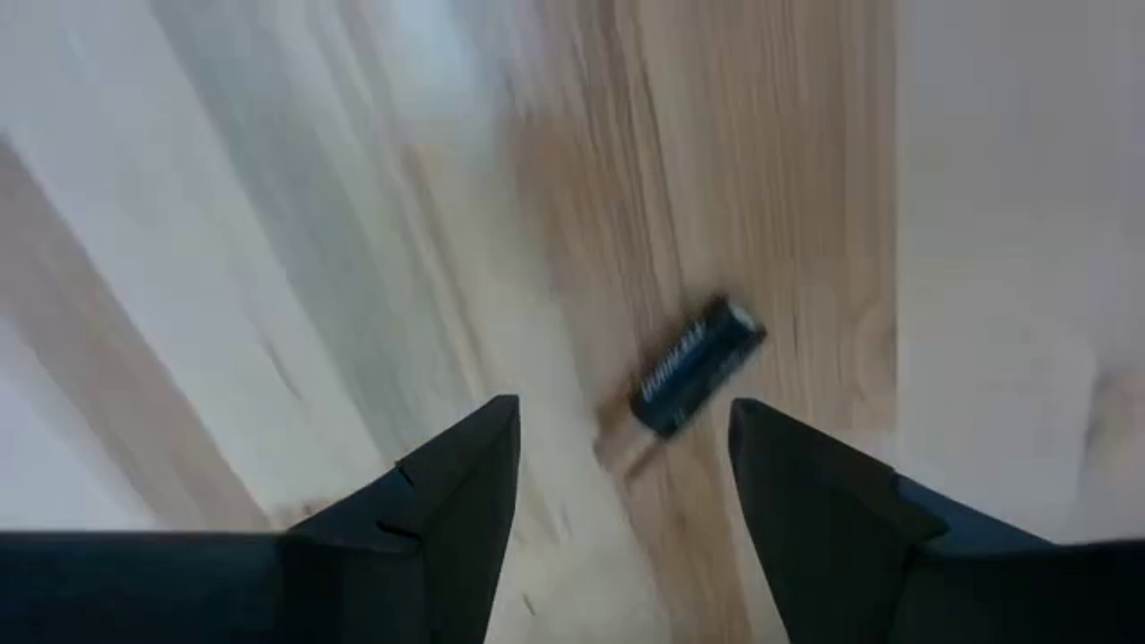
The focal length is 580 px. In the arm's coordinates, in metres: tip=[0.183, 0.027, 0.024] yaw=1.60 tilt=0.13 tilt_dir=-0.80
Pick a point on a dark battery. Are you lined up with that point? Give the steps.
Dark battery: at (691, 365)
Going straight down, the gripper lands at: (633, 358)
Gap right in the picture ≈ 0.013 m
Gap up in the picture ≈ 0.002 m
Picture right, in the arm's axes = (cos(yaw), sin(yaw)) = (cos(1.60), sin(1.60)) = (-0.029, 1.000)
Picture up, in the arm's axes = (-sin(yaw), cos(yaw)) = (-1.000, -0.029)
Move = gap right * picture right + gap up * picture up = 0.013 * (-0.029, 1.000) + 0.002 * (-1.000, -0.029) = (-0.002, 0.013) m
Target = tip + move = (0.183, 0.027) + (-0.002, 0.013) = (0.181, 0.040) m
Distance to move = sqrt((-0.002)^2 + 0.013^2) = 0.013 m
Lined up (within 0.02 m)? 0.013 < 0.02, so yes
